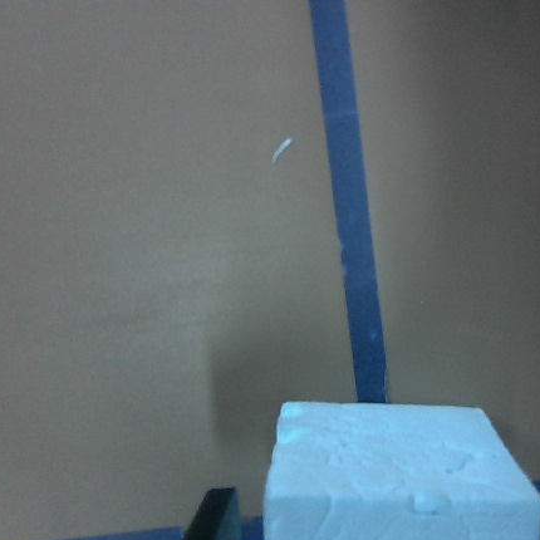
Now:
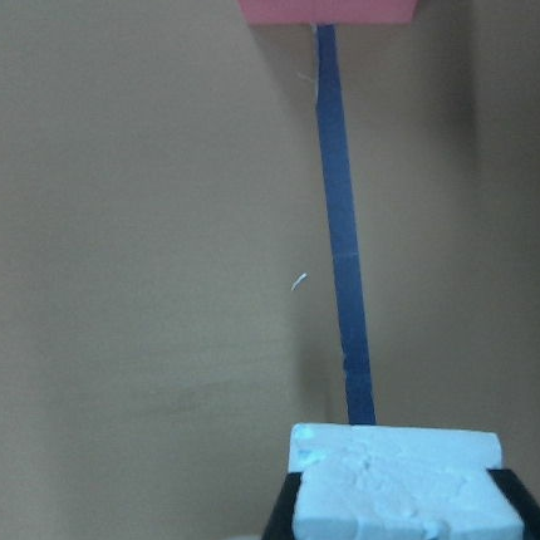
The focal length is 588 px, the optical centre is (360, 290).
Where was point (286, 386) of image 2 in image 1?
[270, 285]
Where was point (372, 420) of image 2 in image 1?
[377, 326]
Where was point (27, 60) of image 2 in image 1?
out of view
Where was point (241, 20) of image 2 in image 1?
out of view
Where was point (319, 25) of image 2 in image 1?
out of view
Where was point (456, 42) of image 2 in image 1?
out of view
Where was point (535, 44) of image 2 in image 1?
out of view
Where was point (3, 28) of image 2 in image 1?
out of view
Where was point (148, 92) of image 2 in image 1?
out of view
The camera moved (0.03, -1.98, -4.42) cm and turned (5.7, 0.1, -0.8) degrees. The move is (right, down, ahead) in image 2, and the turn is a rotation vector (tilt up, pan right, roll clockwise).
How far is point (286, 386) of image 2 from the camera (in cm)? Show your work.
Same point in image 1: (270, 285)
Lens distortion: small
With the camera's turn undone = (270, 285) rotated by (-5.7, -0.1, 0.8) degrees = (268, 342)
Parallax in y = 342 − 386 = -44 px
Pixels from centre = 342 − 290 = 52 px
Depth = (focal length × move down − pixels from centre × move ahead) / parallax = (588 × (-1.98) − 52 × (-4.42)) / (-44) = (-1164.24 − (-229.84)) / (-44) = -934.4 / (-44) = 21.2 cm
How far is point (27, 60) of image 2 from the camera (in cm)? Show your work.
Same point in image 1: out of view, so can't triangulate
Depth by eye ≈ 20.3 cm
